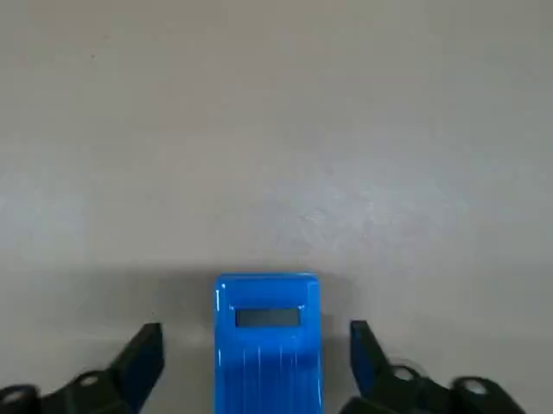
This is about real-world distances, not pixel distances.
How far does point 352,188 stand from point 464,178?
6.6 cm

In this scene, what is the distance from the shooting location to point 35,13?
0.709 feet

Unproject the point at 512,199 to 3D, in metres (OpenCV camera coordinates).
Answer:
(0.136, -0.005, 0.192)

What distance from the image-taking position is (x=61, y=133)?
0.207m

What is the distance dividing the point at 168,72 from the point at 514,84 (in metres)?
0.211

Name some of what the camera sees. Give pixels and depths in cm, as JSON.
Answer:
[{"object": "eraser", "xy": [269, 345], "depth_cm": 15.4}]

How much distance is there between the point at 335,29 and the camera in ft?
0.681

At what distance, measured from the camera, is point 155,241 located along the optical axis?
0.197 metres

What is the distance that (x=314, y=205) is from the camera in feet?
0.633

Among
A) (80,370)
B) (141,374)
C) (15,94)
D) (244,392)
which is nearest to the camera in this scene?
(141,374)

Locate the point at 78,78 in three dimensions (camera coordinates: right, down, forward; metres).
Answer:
(-0.126, -0.082, 0.210)

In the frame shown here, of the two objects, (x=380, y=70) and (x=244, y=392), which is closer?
(x=244, y=392)

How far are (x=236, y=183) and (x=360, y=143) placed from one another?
7.7cm

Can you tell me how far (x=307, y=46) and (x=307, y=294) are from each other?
15.0 cm

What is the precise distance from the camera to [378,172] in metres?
0.194

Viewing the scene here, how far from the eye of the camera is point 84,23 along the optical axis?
0.703ft

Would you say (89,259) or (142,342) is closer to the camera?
(142,342)

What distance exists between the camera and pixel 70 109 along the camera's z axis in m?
0.208
